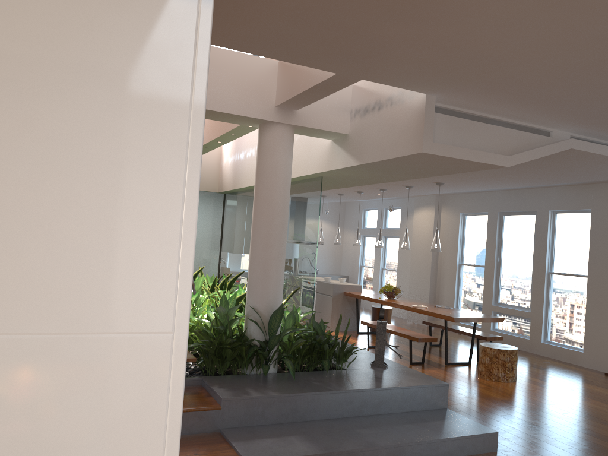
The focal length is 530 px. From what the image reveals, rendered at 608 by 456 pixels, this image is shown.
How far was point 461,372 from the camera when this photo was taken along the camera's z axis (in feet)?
22.4

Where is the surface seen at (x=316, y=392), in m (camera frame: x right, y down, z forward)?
(0.10, 1.29, 4.12)

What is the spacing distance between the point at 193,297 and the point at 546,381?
14.9 feet

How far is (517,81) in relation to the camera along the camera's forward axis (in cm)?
352

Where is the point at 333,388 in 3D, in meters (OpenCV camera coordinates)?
(0.24, 1.30, 4.28)

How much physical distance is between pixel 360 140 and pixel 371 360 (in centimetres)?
226

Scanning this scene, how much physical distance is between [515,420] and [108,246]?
4926 millimetres

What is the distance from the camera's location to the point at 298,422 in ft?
13.3

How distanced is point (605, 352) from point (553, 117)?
467cm

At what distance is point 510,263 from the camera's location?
9.22 meters

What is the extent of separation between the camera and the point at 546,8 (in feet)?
8.07

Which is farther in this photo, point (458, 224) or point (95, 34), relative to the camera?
point (458, 224)

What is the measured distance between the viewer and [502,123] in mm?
4506

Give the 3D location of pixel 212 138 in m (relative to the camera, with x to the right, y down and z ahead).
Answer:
(-1.11, -1.09, 6.44)

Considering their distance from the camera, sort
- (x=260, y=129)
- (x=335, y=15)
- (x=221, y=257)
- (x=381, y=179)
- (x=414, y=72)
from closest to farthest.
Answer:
(x=335, y=15) → (x=414, y=72) → (x=260, y=129) → (x=381, y=179) → (x=221, y=257)

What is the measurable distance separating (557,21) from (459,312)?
213 inches

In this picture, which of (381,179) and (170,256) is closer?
(170,256)

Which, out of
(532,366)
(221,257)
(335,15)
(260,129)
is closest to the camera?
(335,15)

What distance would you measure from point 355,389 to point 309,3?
2978mm

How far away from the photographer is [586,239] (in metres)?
7.99

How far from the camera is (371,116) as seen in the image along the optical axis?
15.1 feet

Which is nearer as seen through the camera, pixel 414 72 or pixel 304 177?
pixel 414 72

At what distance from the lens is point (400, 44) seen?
3020 millimetres
